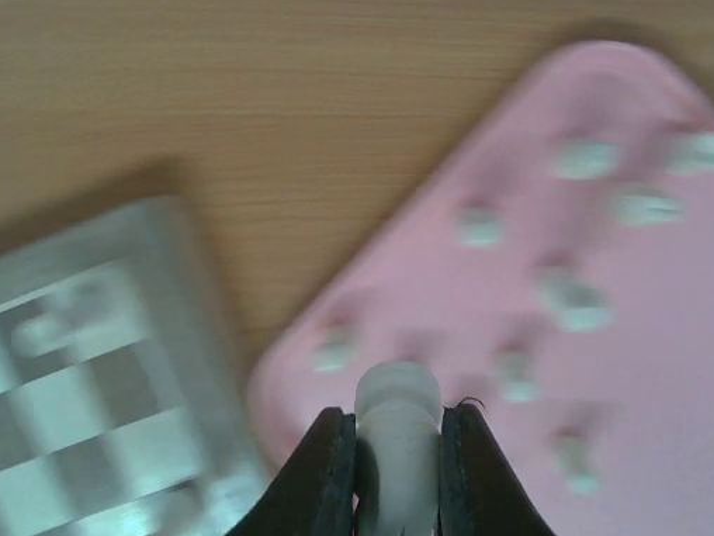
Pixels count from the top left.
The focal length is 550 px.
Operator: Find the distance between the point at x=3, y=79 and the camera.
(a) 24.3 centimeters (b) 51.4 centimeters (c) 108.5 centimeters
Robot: (a)
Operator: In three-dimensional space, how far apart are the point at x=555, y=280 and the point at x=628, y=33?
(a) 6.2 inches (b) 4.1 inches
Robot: (b)
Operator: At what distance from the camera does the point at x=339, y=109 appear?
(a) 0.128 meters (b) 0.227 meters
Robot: (b)
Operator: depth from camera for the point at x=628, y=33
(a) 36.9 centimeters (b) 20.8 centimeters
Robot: (b)
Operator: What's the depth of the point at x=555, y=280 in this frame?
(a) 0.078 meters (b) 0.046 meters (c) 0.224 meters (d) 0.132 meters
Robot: (c)
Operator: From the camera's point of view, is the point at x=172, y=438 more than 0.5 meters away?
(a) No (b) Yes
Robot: (a)
